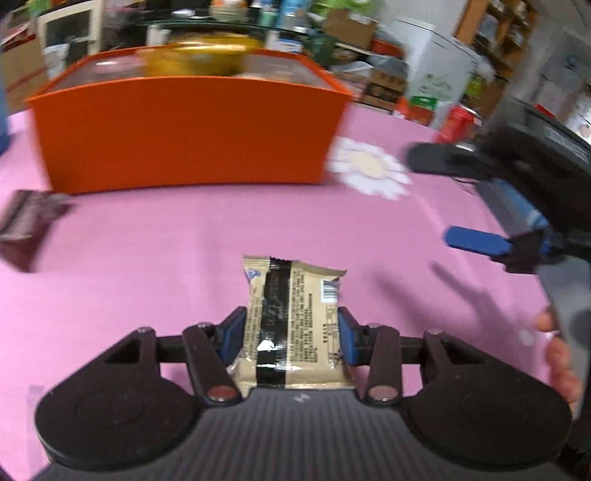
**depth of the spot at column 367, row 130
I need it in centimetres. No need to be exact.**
44 centimetres

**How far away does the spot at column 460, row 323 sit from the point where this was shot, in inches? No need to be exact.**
8 inches

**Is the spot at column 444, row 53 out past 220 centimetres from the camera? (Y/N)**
N

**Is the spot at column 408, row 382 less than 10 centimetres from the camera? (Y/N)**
N

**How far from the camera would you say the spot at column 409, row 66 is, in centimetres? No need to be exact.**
145 centimetres

